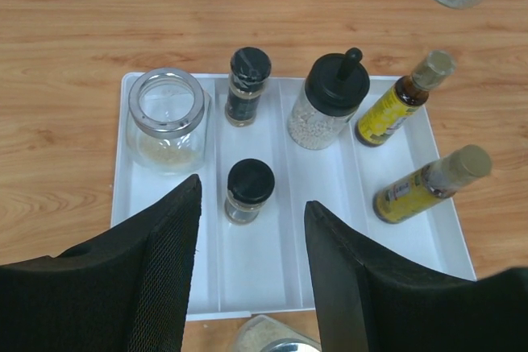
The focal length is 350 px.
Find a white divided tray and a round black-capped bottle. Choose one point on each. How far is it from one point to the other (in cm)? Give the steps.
White divided tray: pixel (251, 271), depth ≈ 37.4 cm
Round black-capped bottle: pixel (251, 62), depth ≈ 34.2 cm
Offset across the image ≈ 21.5 cm
Depth offset = 37.4 − 34.2 = 3.2 cm
Distance = √(offset across the image² + depth offset²) = √(21.5² + 3.2²) = 21.7 cm
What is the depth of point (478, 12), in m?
0.572
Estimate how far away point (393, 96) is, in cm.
36.3
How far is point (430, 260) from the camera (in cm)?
40.3
